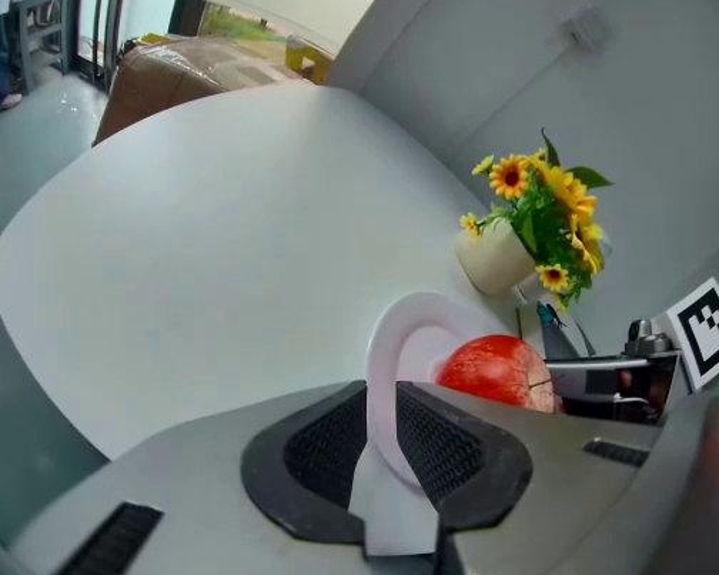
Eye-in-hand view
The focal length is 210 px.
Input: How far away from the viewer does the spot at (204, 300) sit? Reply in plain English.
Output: That's 10.3 centimetres.
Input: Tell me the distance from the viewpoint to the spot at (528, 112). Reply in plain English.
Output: I'd say 32.6 centimetres.
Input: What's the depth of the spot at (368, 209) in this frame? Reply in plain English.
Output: About 20.3 centimetres.
